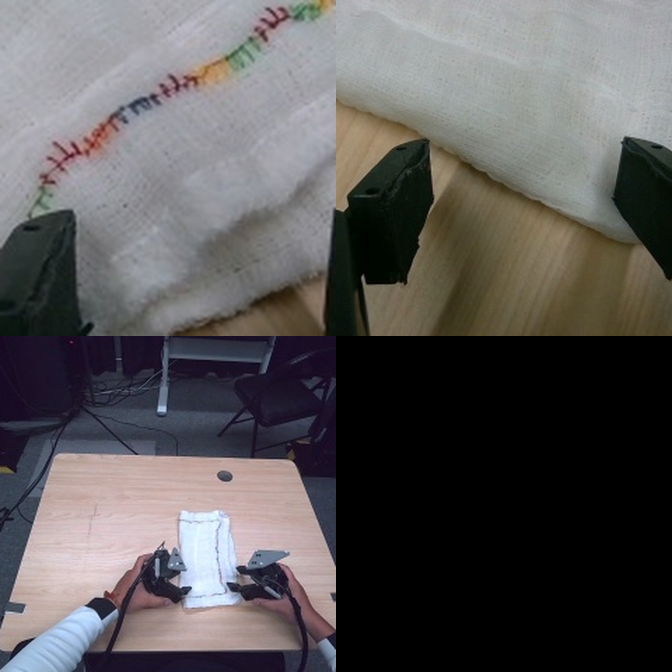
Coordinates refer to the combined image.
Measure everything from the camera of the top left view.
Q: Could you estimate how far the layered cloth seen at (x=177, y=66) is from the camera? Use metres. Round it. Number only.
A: 0.13
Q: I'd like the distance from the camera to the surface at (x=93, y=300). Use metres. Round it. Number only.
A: 0.11
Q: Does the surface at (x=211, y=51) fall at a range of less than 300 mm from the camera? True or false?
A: True
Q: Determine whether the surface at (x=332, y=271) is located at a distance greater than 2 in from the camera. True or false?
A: True
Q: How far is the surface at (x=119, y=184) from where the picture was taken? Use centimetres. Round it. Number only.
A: 12
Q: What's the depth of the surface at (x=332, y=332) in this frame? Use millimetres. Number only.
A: 104
